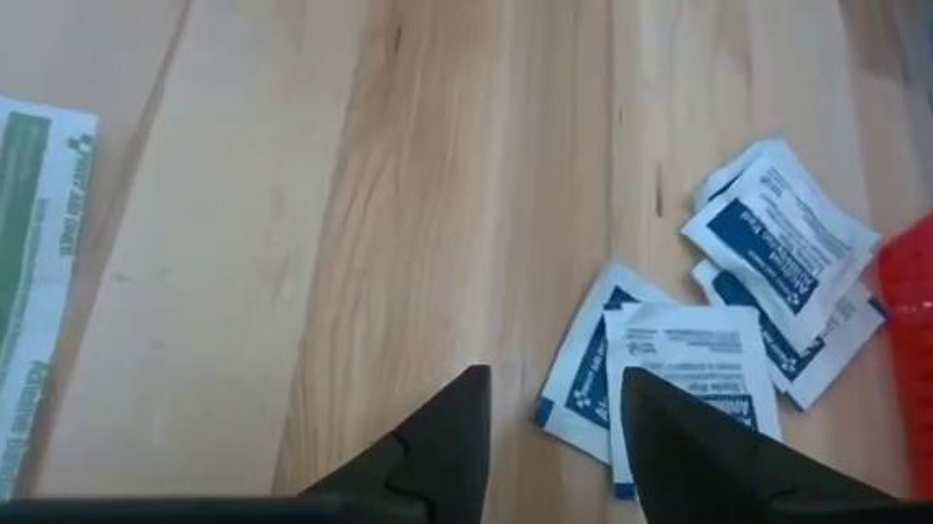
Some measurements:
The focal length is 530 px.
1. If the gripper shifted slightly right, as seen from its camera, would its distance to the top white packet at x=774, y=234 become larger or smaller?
smaller
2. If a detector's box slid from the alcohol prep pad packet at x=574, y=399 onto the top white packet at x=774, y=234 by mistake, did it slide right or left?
right
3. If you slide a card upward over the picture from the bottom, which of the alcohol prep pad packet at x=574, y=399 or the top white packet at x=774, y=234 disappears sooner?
the alcohol prep pad packet
